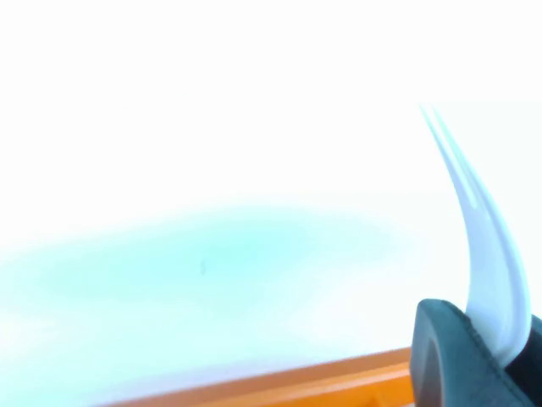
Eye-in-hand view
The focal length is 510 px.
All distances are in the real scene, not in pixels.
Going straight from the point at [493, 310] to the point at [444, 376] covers 3 cm.
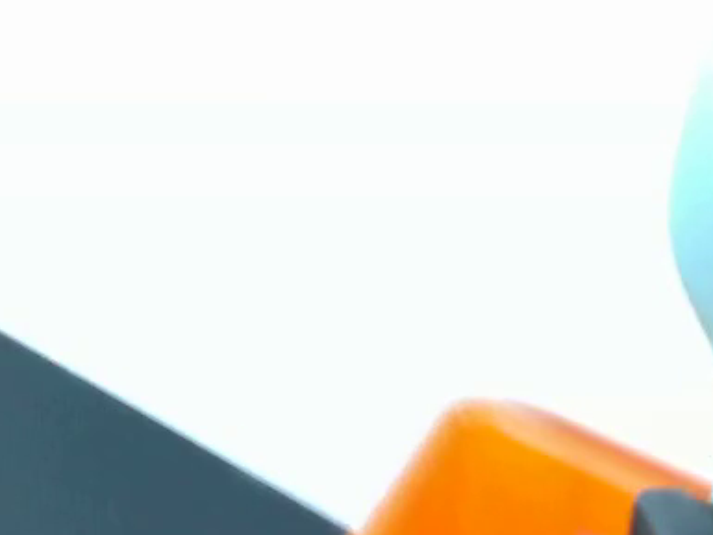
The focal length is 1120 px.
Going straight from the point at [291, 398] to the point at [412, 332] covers 8 cm.
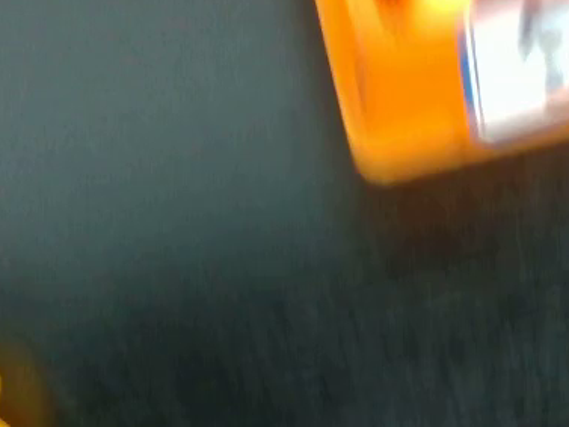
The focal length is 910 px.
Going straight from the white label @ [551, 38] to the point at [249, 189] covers 16 cm.
